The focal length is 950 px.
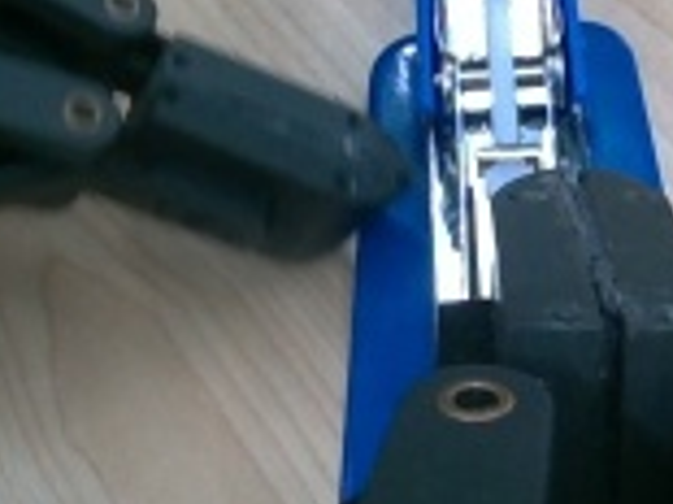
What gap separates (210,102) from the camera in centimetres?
13.3

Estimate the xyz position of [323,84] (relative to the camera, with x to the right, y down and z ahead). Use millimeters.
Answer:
(-2, -32, 184)

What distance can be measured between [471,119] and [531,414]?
7.1 centimetres

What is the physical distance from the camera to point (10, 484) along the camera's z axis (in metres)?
0.166

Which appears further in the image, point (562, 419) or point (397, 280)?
point (397, 280)

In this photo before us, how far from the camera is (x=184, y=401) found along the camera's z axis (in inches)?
6.49

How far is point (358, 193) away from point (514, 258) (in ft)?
0.187

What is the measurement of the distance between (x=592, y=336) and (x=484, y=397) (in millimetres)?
11

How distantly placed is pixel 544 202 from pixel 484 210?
0.035m

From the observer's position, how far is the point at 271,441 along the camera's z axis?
159mm

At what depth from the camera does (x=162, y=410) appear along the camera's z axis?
165mm

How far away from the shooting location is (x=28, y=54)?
0.459 feet

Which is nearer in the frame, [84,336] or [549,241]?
[549,241]

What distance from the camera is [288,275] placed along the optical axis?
17.0 centimetres

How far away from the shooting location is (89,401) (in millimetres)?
168

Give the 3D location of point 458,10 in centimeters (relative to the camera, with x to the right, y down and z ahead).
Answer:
(1.9, -3.7, 14.3)

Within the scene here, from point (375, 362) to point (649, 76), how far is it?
3.12 inches

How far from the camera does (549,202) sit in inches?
3.61

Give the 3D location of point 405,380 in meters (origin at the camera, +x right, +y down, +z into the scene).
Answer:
(0.010, 0.018, 0.135)

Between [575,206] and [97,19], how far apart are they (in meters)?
0.074

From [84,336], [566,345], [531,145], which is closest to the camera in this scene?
[566,345]

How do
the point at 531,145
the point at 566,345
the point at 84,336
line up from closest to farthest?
1. the point at 566,345
2. the point at 531,145
3. the point at 84,336

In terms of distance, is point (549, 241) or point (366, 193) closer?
point (549, 241)
